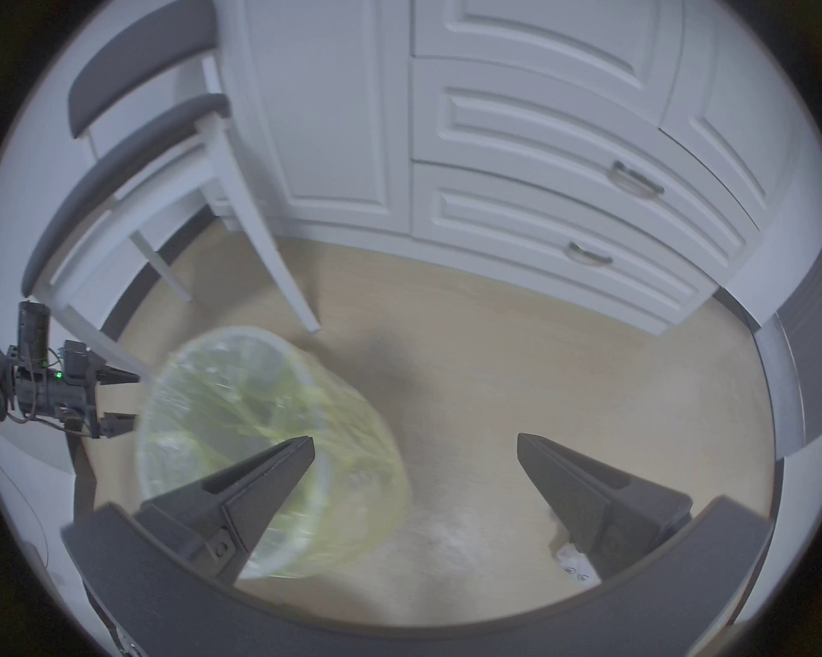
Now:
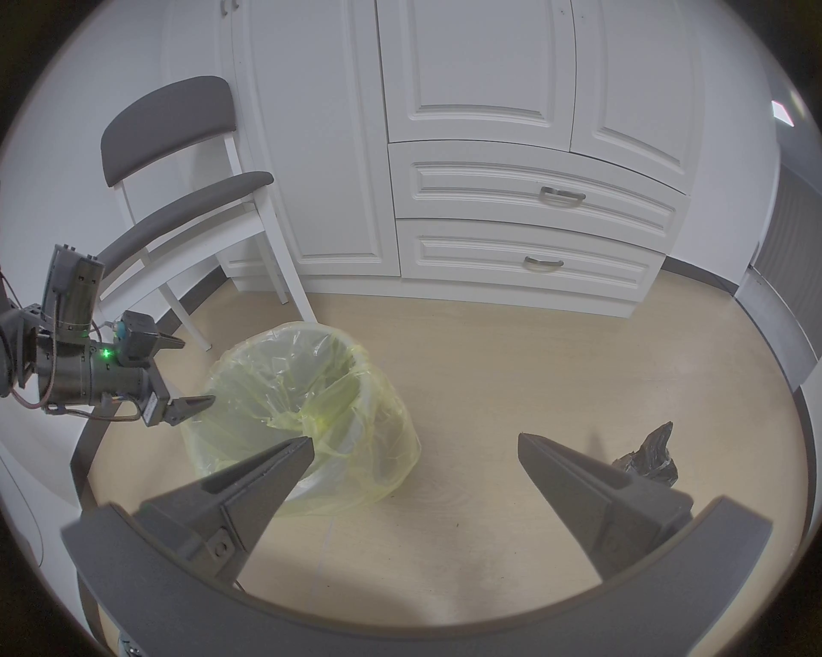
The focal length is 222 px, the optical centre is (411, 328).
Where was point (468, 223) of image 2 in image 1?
[508, 182]
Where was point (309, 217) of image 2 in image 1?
[302, 151]
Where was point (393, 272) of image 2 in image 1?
[402, 228]
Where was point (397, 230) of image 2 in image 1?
[412, 175]
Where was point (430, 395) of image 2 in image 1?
[424, 392]
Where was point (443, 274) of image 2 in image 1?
[464, 241]
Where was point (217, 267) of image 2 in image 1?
[204, 205]
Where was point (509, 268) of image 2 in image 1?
[546, 249]
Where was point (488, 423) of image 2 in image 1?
[484, 437]
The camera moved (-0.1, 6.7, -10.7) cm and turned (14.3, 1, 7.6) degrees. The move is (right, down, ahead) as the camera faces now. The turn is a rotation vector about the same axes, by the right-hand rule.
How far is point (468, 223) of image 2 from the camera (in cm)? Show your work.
Match in image 1: (508, 182)
Lens distortion: too large to triangulate
Estimated depth ≈ 50.6 cm
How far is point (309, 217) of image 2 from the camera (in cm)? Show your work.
Match in image 1: (302, 151)
Lens distortion: too large to triangulate
Estimated depth ≈ 56.2 cm
